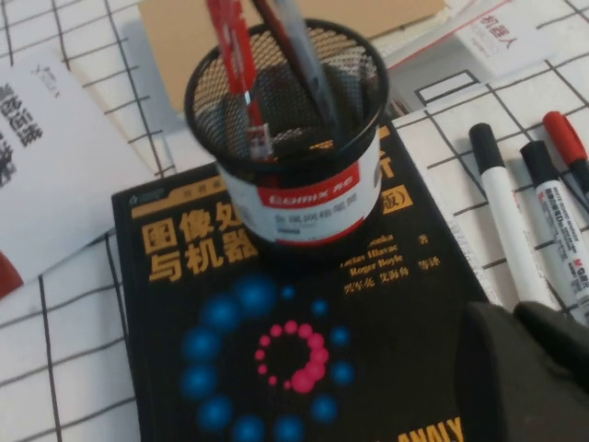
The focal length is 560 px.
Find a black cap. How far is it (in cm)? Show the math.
Location: (543, 170)
Edges: (531, 142), (546, 180)
Apparent span = sqrt((546 - 531)^2 + (180 - 142)^2) = 41 px
True span ≈ 2.7 cm
Distance from the camera = focal length * true span / apparent span = 560 * 2.7 / 41 = 36.9 cm
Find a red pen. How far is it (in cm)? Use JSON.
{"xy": [567, 142], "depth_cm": 35.3}
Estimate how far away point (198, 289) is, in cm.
31.5
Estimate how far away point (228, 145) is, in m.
0.273
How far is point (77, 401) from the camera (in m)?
0.324
